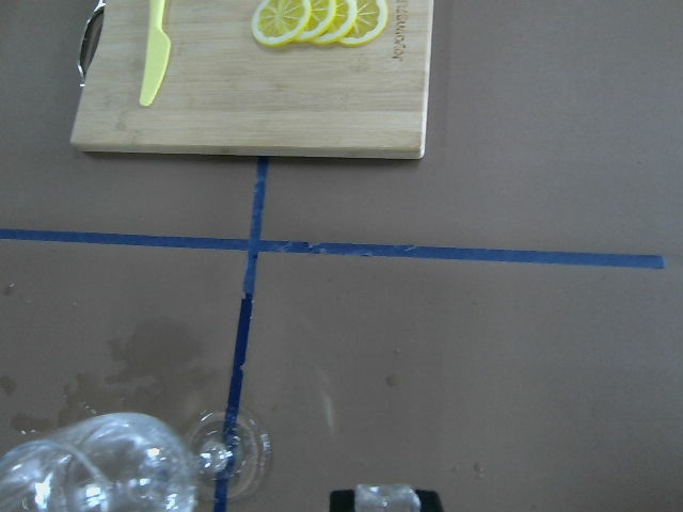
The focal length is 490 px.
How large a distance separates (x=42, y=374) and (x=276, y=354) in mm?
213

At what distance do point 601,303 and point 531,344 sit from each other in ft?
0.197

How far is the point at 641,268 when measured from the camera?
37.1 cm

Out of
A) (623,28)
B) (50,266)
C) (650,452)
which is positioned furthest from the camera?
(50,266)

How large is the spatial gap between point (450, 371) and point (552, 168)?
0.603 ft

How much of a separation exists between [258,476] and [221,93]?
12.96 inches

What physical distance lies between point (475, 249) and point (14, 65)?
51.3 centimetres

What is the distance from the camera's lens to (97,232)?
45.6 centimetres

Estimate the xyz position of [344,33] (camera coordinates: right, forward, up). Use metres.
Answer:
(0.001, 0.437, 0.196)

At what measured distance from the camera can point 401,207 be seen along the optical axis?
414 mm

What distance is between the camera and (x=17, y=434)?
42.1 centimetres

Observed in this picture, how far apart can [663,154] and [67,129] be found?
53.8cm

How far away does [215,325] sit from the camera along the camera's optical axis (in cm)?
41.5

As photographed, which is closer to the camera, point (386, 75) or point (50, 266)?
point (386, 75)

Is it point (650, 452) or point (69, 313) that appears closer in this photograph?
point (650, 452)

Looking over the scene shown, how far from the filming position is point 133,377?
16.38 inches

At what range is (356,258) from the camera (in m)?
0.409

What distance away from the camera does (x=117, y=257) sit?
0.446 m

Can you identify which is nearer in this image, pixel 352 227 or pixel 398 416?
pixel 398 416

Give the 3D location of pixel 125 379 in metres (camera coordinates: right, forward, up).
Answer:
(-0.184, 0.417, -0.106)

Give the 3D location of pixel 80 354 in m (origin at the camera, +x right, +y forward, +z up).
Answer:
(-0.228, 0.429, -0.087)

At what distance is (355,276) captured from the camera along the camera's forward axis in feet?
1.331

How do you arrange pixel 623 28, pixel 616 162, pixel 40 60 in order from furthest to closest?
pixel 40 60 > pixel 623 28 > pixel 616 162
